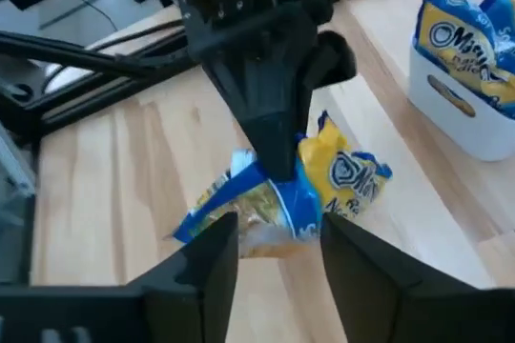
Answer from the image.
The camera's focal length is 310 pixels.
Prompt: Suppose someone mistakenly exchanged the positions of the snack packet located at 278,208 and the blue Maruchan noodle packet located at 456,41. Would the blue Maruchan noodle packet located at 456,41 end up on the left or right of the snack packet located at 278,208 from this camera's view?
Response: Left

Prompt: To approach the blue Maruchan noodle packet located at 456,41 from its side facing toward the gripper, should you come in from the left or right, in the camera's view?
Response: Left

